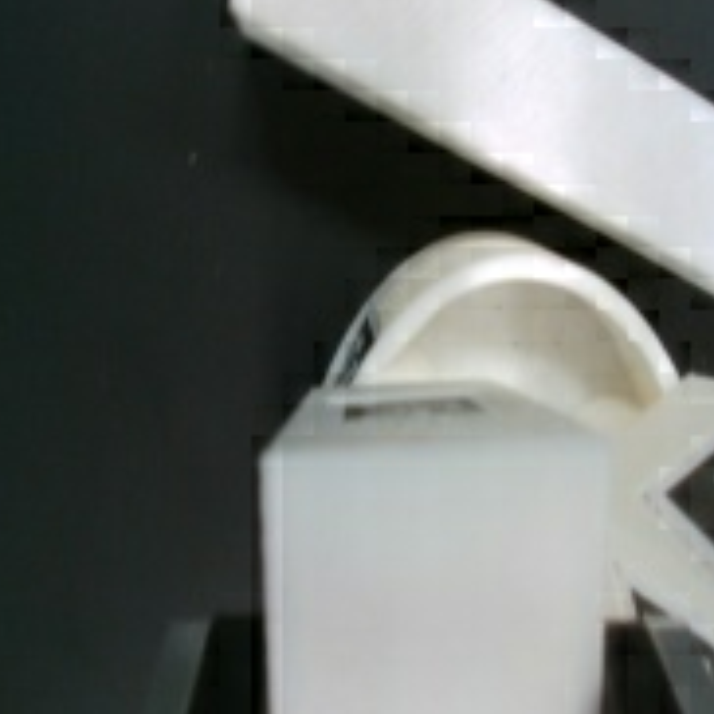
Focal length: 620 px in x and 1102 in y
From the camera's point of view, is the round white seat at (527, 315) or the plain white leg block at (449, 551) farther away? The round white seat, by depth.
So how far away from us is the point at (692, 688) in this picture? Approximately 7.2 cm.
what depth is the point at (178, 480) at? The point at (178, 480) sits about 16.3 cm away.
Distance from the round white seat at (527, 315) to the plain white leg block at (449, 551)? approx 6.8 cm
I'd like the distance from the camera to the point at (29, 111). It's about 15.0 cm away.
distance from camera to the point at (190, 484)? Roughly 16.3 cm from the viewpoint.
